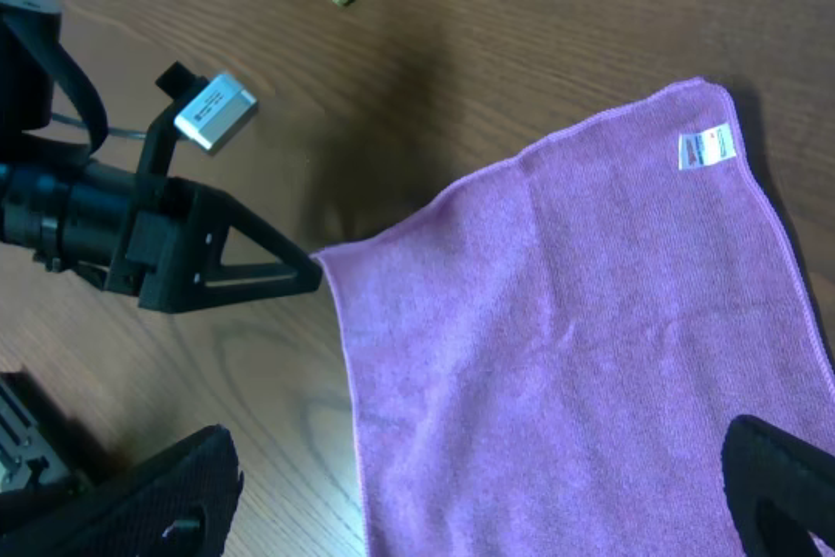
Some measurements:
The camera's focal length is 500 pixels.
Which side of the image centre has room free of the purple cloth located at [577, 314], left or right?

left

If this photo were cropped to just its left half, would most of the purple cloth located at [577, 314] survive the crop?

no

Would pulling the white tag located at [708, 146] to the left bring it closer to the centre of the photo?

yes

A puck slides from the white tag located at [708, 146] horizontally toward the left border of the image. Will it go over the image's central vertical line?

yes

